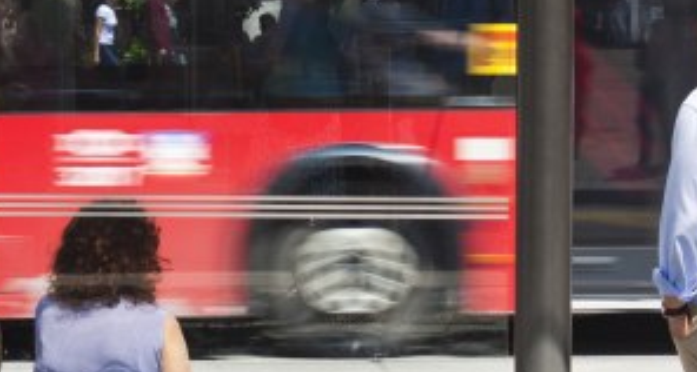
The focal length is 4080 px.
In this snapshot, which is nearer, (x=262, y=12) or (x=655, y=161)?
(x=262, y=12)

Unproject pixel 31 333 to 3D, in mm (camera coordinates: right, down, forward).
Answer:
(-764, 355, 9820)

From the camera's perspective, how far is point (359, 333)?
34.2 ft

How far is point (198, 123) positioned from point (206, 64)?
0.53 feet

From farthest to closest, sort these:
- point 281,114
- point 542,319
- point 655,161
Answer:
point 655,161 → point 281,114 → point 542,319

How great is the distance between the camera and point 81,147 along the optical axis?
10227 millimetres

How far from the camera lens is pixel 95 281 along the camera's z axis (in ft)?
32.2

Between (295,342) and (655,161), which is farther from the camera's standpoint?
(655,161)

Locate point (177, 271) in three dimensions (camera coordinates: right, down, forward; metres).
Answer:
(-0.41, 0.21, 9.88)

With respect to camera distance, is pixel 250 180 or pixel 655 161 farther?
pixel 655 161

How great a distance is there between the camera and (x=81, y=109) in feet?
33.6

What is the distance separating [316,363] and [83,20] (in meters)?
1.05

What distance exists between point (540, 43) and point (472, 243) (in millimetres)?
1549

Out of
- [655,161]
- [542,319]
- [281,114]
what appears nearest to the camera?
[542,319]

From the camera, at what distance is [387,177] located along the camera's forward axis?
1028 centimetres

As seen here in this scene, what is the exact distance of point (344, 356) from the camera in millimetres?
10280

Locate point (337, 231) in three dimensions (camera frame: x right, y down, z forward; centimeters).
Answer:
(-3, 11, 1006)

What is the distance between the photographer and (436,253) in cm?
1029

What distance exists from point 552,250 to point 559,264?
0.14 feet

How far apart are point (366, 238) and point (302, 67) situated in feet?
2.71

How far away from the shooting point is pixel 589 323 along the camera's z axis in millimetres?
19572

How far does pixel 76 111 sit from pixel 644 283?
28.9 ft

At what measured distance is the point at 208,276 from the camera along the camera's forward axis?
393 inches
